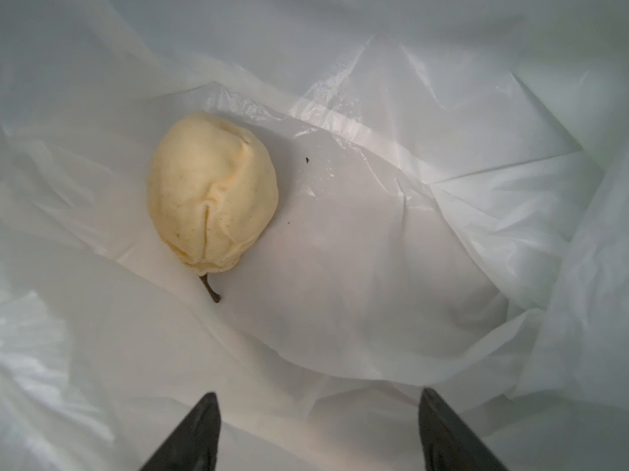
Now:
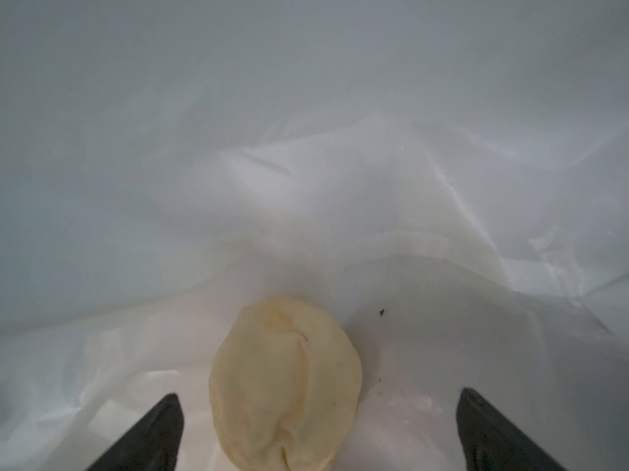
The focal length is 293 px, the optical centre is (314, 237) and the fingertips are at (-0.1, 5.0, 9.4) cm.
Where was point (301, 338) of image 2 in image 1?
[242, 140]
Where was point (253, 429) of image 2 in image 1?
[189, 182]
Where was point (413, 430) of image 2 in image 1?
[304, 256]
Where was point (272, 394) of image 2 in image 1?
[212, 159]
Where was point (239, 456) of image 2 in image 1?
[170, 205]
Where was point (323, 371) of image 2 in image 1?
[255, 163]
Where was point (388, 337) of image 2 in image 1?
[306, 182]
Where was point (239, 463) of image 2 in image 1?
[166, 212]
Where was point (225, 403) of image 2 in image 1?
[169, 160]
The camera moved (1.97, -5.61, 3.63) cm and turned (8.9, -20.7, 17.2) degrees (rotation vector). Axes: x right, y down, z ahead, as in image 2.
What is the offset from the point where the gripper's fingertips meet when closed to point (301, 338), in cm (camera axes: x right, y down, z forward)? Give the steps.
Match in image 1: (242, 140)
Lens distortion: small, but non-square pixels can throw off triangulation
Depth by eye ≈ 13.0 cm
Right of the camera ≈ -0.6 cm
Down from the camera ≈ 4.2 cm
Offset = (right, down, depth) - fingertips = (-0.6, 4.2, 13.0) - (-0.1, 5.0, 9.4) = (-0.5, -0.8, 3.6) cm
Would the fingertips close on that exact spot? no
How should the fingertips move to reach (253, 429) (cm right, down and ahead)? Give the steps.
Match in image 1: (189, 182)
Lens distortion: small, but non-square pixels can throw off triangulation
Depth by eye ≈ 12.1 cm
Right of the camera ≈ -2.5 cm
Down from the camera ≈ 7.4 cm
Offset = (right, down, depth) - fingertips = (-2.5, 7.4, 12.1) - (-0.1, 5.0, 9.4) = (-2.4, 2.4, 2.7) cm
Would the fingertips close on that exact spot? no
